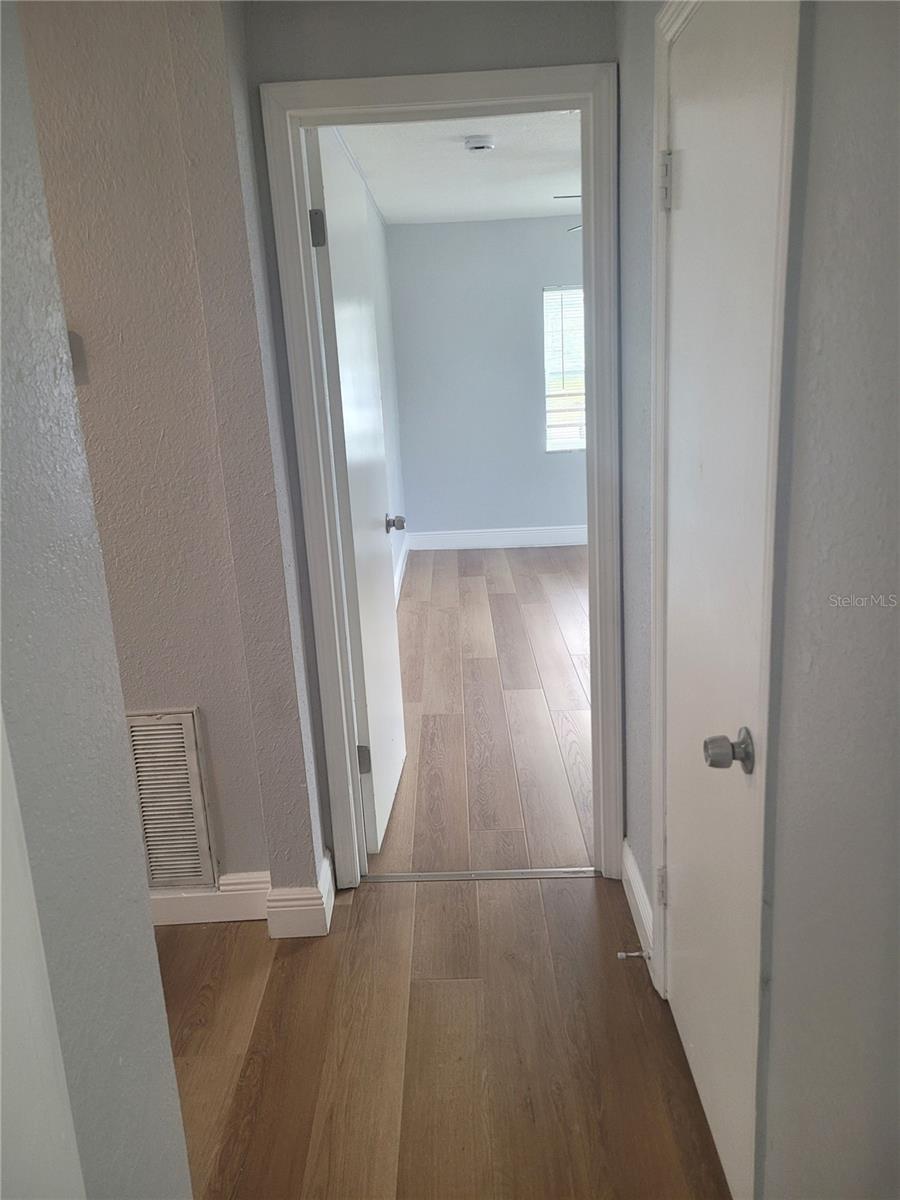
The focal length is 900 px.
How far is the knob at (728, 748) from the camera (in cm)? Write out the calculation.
Edge pixels: (702, 751), (754, 751)
Physical size ≈ 7.8 cm
Size in pixels = 754 - 702 = 52 px
Distance = focal length · physical size / size in pixels = 900 · 7.8 / 52 = 135.0 cm
